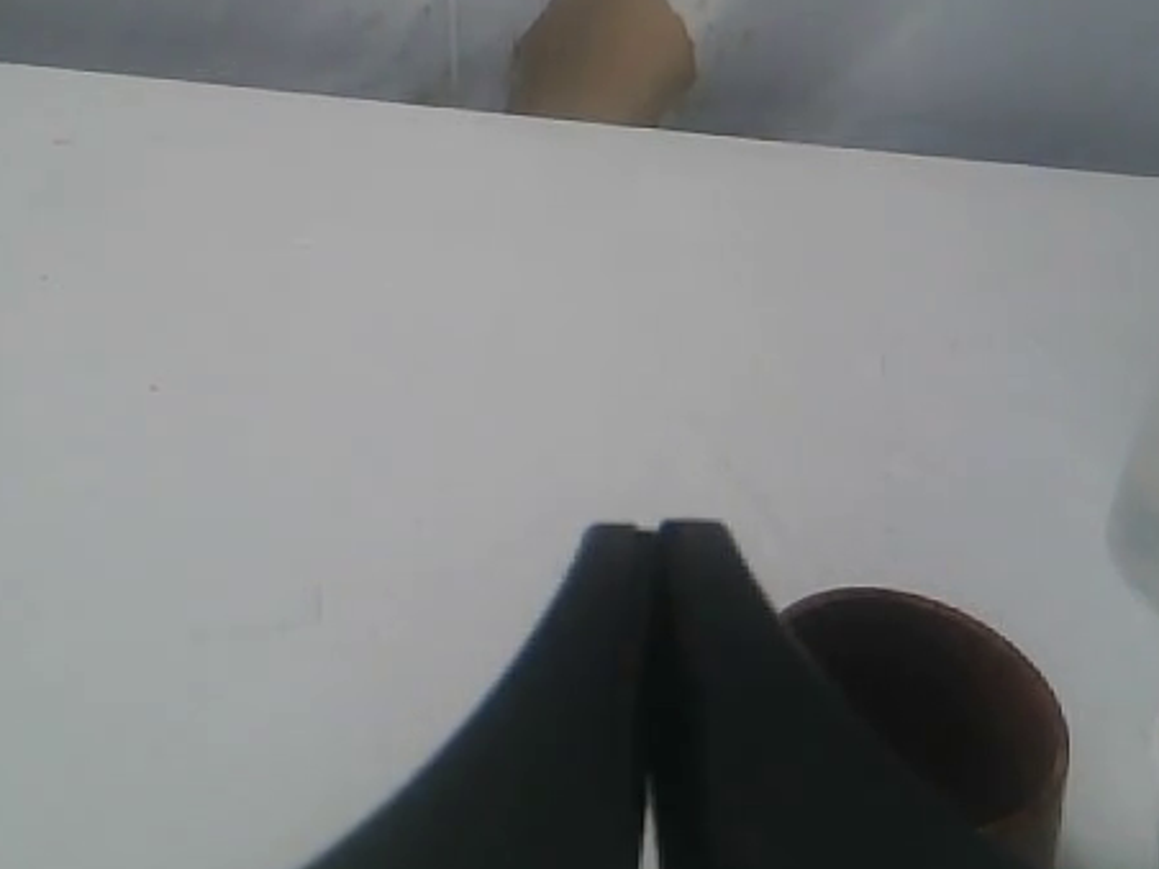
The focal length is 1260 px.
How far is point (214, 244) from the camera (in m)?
0.56
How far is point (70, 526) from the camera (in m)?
0.39
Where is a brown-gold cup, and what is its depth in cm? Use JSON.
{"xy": [947, 698], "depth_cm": 28.4}
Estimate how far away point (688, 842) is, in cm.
8.7
